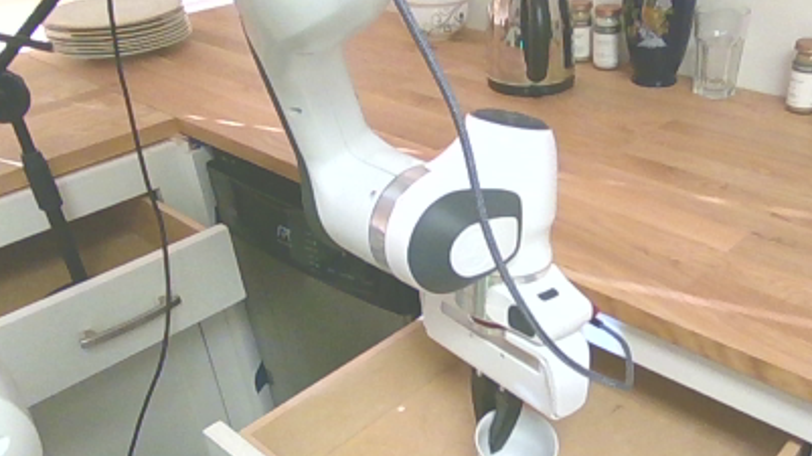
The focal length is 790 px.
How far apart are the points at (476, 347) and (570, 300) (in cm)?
11.9
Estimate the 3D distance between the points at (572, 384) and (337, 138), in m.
0.285
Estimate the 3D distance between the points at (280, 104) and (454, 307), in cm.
26.7
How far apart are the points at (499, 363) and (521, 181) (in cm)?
18.9
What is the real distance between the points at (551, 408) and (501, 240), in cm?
17.1
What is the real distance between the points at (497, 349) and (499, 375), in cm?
2.7
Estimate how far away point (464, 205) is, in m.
0.591
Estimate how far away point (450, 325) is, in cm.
78.4
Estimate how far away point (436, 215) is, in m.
0.582
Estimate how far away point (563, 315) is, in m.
0.677
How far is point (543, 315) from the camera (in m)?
0.670
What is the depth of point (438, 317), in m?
0.796
